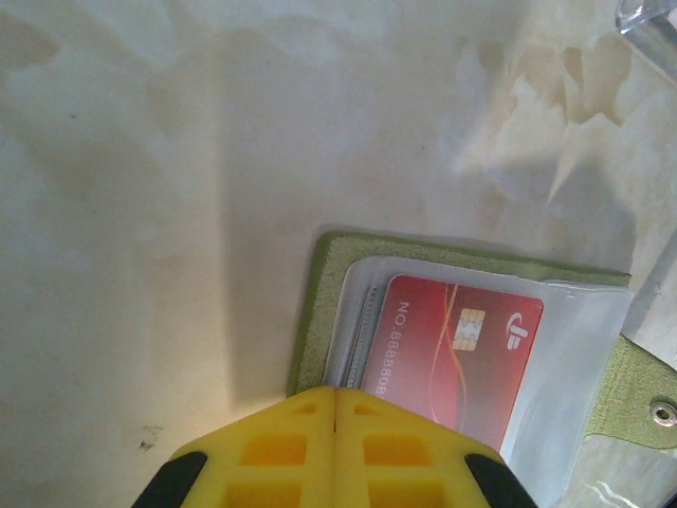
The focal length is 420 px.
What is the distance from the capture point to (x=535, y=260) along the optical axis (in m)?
0.13

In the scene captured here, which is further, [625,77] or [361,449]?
[625,77]

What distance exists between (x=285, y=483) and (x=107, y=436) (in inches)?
1.38

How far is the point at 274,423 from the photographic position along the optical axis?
7.4 centimetres

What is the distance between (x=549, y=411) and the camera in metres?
0.15

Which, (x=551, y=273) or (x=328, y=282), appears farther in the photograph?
(x=551, y=273)

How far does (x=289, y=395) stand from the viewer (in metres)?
0.09

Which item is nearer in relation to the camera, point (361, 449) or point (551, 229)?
point (361, 449)

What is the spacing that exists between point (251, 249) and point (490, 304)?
0.209 ft

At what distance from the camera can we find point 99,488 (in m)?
0.07

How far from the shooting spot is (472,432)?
11.7 centimetres

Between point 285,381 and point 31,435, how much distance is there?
45 mm

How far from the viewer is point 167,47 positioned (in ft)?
0.20

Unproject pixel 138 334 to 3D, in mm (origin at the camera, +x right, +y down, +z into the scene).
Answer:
(-33, 13, 71)

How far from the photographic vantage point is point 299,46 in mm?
73

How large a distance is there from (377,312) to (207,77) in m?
0.06

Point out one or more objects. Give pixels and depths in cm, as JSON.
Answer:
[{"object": "olive-green wallet", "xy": [317, 307], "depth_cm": 8.9}, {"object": "red credit card", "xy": [465, 349], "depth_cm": 10.6}]

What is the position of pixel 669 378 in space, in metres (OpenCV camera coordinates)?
(0.124, 0.044, 0.151)
